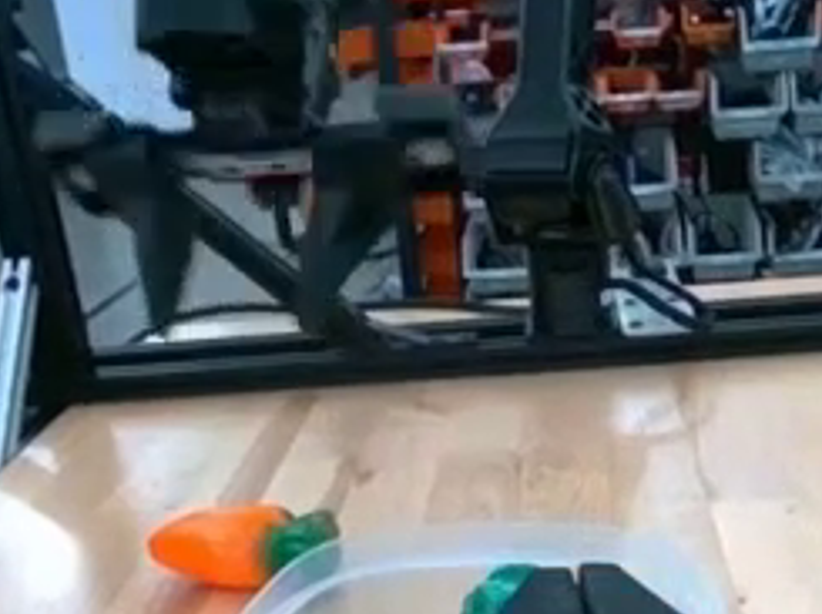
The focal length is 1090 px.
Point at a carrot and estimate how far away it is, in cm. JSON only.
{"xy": [226, 548], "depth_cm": 50.6}
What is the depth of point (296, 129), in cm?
45.4
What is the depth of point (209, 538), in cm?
51.1
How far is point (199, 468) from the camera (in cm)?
67.6
